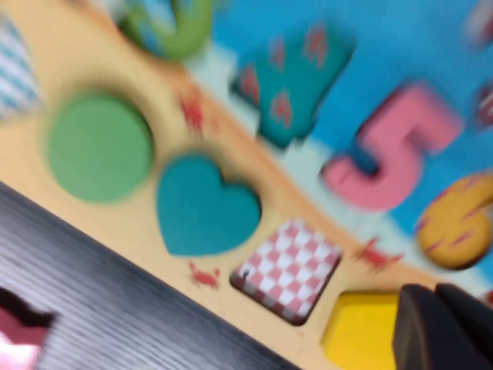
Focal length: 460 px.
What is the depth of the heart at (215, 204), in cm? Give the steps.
Actual span ≈ 3.6 cm
Opposite edges: (157, 204), (259, 204)
Apparent span = 259 - 157 = 102 px
Distance = focal length × actual span / apparent span = 460 × 3.6 / 102 = 16.2 cm
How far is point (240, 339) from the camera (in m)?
0.189
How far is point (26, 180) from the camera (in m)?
0.167
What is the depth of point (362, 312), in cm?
17.9
